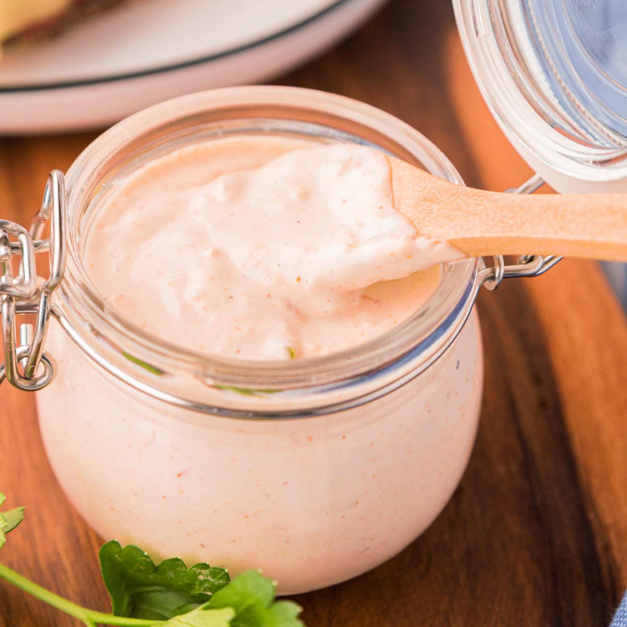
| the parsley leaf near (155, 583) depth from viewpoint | 26.4 cm. |
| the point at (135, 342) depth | 24.6 cm. |
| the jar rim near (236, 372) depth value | 24.1 cm. |
